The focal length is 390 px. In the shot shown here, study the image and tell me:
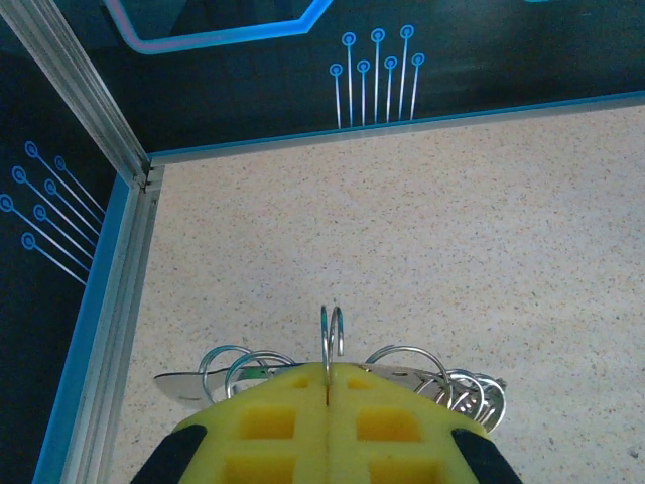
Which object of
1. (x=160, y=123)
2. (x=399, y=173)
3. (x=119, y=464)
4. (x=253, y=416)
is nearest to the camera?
(x=253, y=416)

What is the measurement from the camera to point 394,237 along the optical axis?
46.7 centimetres

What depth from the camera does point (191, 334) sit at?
0.419 metres

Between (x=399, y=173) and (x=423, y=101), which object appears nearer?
(x=399, y=173)

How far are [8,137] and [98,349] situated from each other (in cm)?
23.4

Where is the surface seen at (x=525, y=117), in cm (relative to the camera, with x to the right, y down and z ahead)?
(29.6, -18.0, 56.6)

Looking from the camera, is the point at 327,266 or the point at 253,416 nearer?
the point at 253,416

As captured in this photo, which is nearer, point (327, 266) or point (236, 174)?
point (327, 266)

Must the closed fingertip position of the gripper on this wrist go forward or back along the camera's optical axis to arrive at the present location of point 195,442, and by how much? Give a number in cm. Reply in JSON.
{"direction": "back", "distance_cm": 3.3}

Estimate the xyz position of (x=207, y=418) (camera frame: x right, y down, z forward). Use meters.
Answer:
(-0.020, 0.030, 0.066)

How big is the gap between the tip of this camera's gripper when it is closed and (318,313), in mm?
330

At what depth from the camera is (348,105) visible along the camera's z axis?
56.7 centimetres

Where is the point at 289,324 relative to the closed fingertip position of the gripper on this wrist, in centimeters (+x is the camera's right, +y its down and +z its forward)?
(-3.6, 5.3, 32.4)

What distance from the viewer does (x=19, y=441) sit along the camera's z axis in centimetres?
35.5

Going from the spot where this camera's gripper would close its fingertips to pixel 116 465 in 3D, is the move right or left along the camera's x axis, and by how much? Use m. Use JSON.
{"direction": "left", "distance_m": 0.189}

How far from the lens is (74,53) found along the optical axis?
17.94 inches

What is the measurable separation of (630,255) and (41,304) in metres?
0.633

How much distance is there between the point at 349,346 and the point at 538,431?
0.183 m

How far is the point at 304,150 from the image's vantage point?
0.561m

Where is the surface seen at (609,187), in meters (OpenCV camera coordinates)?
(0.357, -0.068, 0.483)

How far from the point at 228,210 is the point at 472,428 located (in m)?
0.476

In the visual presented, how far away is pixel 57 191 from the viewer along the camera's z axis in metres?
0.447

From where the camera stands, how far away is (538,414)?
0.349 meters

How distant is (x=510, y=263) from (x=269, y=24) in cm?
39.4

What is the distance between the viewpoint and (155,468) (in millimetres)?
54

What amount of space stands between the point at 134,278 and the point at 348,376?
1.474ft

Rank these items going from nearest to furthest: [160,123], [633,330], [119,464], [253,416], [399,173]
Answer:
[253,416]
[119,464]
[633,330]
[399,173]
[160,123]
